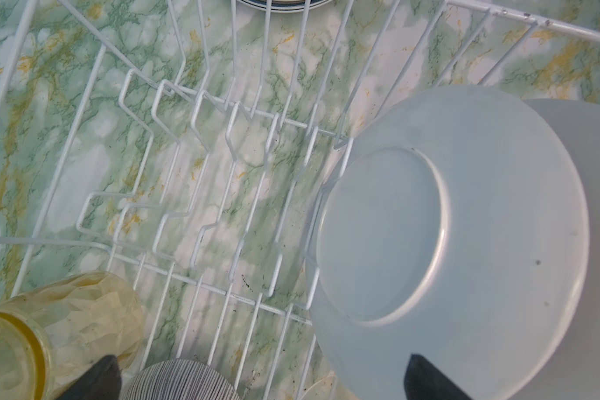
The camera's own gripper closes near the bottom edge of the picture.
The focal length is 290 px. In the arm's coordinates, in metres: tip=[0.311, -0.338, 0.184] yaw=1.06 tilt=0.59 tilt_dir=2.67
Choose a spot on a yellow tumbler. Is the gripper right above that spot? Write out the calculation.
Yellow tumbler: pixel (27, 357)
Spot straight below the gripper: (263, 288)
Gap right in the picture ≈ -0.120 m
Gap up in the picture ≈ -0.015 m
Picture right, in the arm's axes = (cos(yaw), sin(yaw)) = (cos(1.06), sin(1.06)) = (0.489, 0.872)
Picture up, in the arm's axes = (-sin(yaw), cos(yaw)) = (-0.872, 0.489)
Move = gap right × picture right + gap up × picture up = -0.120 × (0.489, 0.872) + (-0.015) × (-0.872, 0.489) = (-0.046, -0.112) m
New position = tip + move = (0.311, -0.338) + (-0.046, -0.112) = (0.265, -0.450) m
Length of the move = √((-0.046)² + (-0.112)²) = 0.121 m
Lined up (within 0.02 m)? 0.121 ≥ 0.02, so no
